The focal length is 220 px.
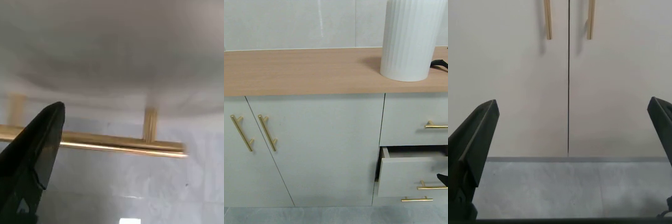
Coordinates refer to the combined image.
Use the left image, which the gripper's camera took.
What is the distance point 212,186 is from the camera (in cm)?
52.2

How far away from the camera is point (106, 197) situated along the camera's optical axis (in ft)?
1.756

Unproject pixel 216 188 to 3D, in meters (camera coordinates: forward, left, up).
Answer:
(0.521, -0.256, -0.189)

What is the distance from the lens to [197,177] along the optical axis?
527 millimetres

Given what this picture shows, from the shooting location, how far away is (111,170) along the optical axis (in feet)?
1.748

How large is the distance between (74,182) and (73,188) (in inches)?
0.54

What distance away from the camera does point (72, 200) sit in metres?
0.546

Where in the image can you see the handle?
(74, 140)

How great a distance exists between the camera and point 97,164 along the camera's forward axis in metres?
0.536

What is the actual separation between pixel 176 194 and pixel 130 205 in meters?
0.112

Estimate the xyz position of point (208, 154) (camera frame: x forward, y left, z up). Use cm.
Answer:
(53.4, -24.1, -10.5)

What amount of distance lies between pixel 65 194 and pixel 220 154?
394mm

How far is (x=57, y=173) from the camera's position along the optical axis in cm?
54.8

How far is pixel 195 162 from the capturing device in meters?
0.532

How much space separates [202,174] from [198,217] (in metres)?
0.101
